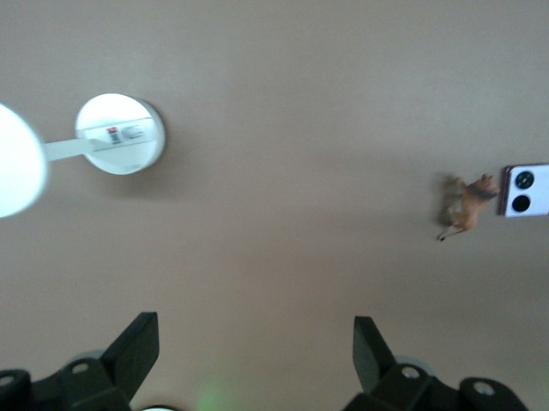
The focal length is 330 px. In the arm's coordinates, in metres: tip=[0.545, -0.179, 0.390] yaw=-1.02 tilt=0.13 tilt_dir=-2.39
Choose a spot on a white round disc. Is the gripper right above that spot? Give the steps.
White round disc: at (118, 120)
Spot straight below the gripper: (264, 196)
Gap right in the picture ≈ -0.211 m
Gap up in the picture ≈ 0.124 m
Picture right, in the arm's axes = (cos(yaw), sin(yaw)) = (cos(-1.02), sin(-1.02)) = (0.523, -0.852)
Picture up, in the arm's axes = (-sin(yaw), cos(yaw)) = (0.852, 0.523)
Move = gap right × picture right + gap up × picture up = -0.211 × (0.523, -0.852) + 0.124 × (0.852, 0.523) = (-0.005, 0.245) m
New position = tip + move = (0.545, -0.179) + (-0.005, 0.245) = (0.540, 0.066) m
Length of the move = √((-0.005)² + 0.245²) = 0.245 m
Lined up (within 0.02 m)? 0.245 ≥ 0.02, so no
